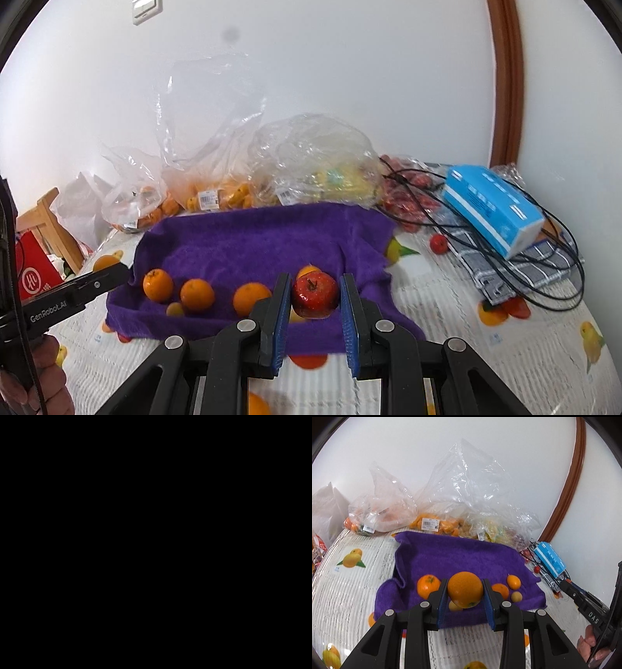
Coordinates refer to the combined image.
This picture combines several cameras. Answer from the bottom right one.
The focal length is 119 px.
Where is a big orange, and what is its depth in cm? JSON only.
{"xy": [464, 589], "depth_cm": 9.5}
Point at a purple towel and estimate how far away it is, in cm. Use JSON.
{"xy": [459, 556], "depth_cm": 31.3}
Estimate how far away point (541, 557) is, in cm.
42.3
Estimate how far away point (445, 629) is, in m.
0.166
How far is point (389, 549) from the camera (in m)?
0.250
